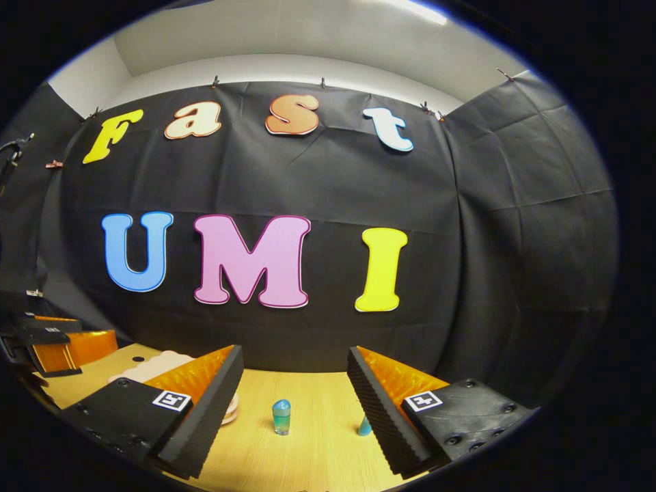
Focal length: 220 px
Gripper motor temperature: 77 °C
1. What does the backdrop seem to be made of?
It seems to be made of black fabric.
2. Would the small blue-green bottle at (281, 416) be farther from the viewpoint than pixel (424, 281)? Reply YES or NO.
NO
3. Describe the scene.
Two dark gripper jaws with orange inner parts reach over a light wooden table holding small blue-green items. Behind it hangs a black cloth decorated with colorful letters spelling "Fast UMI". The view is a round fisheye image with dark corners.
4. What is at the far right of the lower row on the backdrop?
It is a yellow letter I.
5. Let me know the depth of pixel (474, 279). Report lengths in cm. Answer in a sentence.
The distance between the camera and pixel (474, 279) comes out to 73.1 centimeters.
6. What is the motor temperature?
The gripper motor temperature is 77 °C.
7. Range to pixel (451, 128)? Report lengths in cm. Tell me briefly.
The depth of pixel (451, 128) is 88.3 centimeters.
